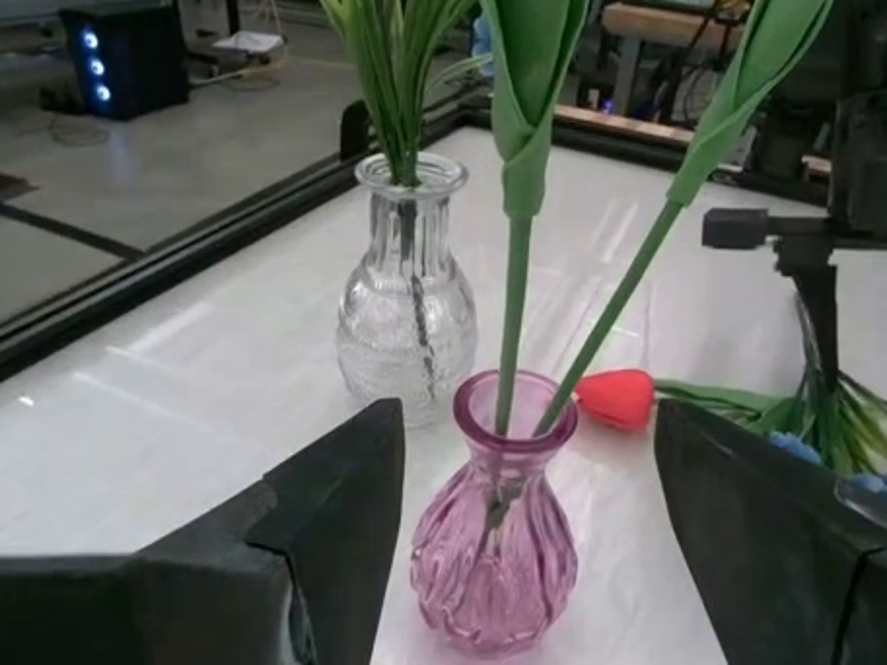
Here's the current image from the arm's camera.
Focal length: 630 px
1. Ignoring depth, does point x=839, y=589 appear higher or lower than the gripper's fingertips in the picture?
Lower
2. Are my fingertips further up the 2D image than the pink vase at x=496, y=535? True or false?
True
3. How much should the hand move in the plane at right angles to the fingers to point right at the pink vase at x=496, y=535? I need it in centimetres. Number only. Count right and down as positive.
(-0.3, 7.9)
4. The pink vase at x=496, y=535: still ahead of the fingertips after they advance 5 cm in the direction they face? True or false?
True
